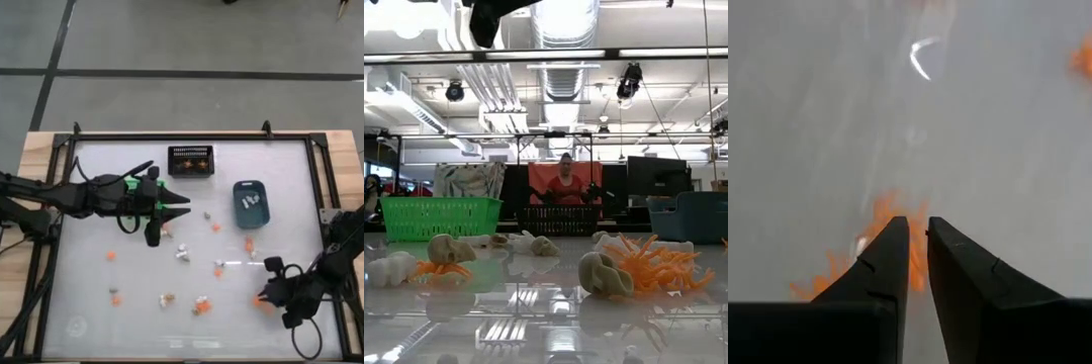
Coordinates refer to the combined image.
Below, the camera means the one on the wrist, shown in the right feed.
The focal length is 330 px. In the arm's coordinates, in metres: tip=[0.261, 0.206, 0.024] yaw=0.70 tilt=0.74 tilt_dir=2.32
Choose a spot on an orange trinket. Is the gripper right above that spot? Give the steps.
Orange trinket: pixel (917, 251)
Spot straight below the gripper: (920, 251)
Gap right in the image ≈ -0.001 m
Gap up in the image ≈ 0.000 m
Image right, in the arm's axes = (cos(yaw), sin(yaw)) = (cos(0.70), sin(0.70)) = (0.765, 0.644)
Image up, in the arm's axes = (-sin(yaw), cos(yaw)) = (-0.644, 0.765)
Move = gap right * image right + gap up * image up = -0.001 * (0.765, 0.644) + 0.000 * (-0.644, 0.765) = (-0.001, -0.001) m
New position = tip + move = (0.261, 0.206) + (-0.001, -0.001) = (0.260, 0.205) m
Distance to move = sqrt((-0.001)^2 + (-0.001)^2) = 0.001 m
Lined up (within 0.02 m)? 0.001 < 0.02, so yes
